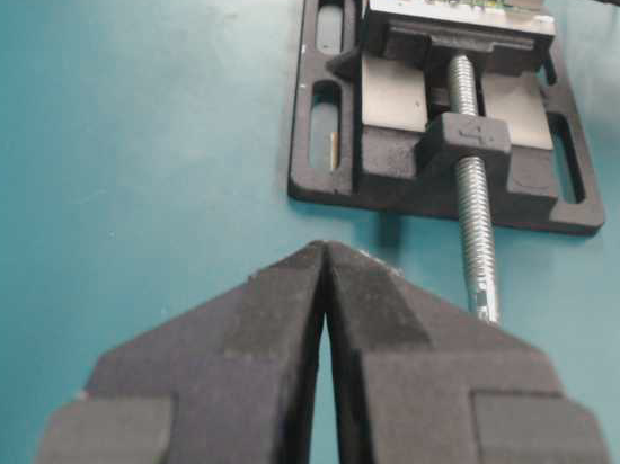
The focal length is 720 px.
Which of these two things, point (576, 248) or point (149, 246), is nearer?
point (149, 246)

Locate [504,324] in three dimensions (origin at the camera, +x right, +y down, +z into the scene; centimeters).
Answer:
(9.0, 4.3, 33.4)

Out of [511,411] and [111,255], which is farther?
[111,255]

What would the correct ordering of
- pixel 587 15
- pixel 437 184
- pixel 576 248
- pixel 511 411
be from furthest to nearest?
pixel 587 15 > pixel 576 248 > pixel 437 184 > pixel 511 411

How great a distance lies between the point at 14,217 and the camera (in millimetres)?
328

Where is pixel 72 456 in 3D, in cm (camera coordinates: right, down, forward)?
(-2.3, 2.2, 6.8)

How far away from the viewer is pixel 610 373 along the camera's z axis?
32.5 centimetres

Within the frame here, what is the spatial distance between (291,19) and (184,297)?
218 millimetres

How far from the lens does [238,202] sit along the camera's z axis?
0.354m

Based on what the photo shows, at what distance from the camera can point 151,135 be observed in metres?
0.373

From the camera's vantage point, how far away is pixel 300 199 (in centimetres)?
36.1

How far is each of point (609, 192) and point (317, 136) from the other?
0.165m

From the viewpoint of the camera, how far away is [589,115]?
0.438 m

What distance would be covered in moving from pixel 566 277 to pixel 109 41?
0.929 feet

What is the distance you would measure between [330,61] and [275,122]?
5.3 centimetres

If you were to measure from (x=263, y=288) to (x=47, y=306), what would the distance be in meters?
0.220

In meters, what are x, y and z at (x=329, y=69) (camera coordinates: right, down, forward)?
(0.011, -0.093, 0.412)

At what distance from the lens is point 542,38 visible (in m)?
0.384

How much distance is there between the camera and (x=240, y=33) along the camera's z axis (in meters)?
0.437

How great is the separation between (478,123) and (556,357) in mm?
113

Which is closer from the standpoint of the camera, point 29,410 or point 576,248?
point 29,410

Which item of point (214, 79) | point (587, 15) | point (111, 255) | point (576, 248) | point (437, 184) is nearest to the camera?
point (111, 255)

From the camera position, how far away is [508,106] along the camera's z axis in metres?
0.382
